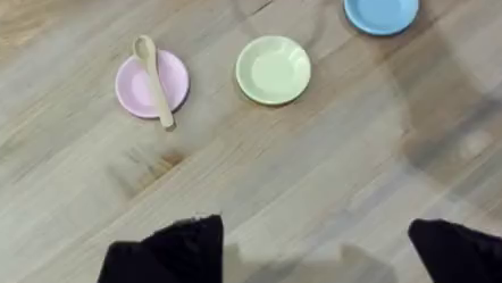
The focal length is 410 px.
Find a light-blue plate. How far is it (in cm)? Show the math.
Position in the image: (381, 9)
Opposite edges: (345, 13), (417, 13)
Span in the image = 417 - 345 = 72 px
Actual span ≈ 7.6 cm
Depth = focal length × actual span / span in the image = 410 × 7.6 / 72 = 43.3 cm
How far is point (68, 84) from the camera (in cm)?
45.9
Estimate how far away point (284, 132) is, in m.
0.435
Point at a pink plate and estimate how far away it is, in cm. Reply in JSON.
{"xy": [134, 92], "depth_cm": 44.9}
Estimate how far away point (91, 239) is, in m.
0.422
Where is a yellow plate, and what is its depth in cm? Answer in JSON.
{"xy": [274, 69], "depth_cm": 44.7}
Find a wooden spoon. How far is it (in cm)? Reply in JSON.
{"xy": [152, 78], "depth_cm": 44.9}
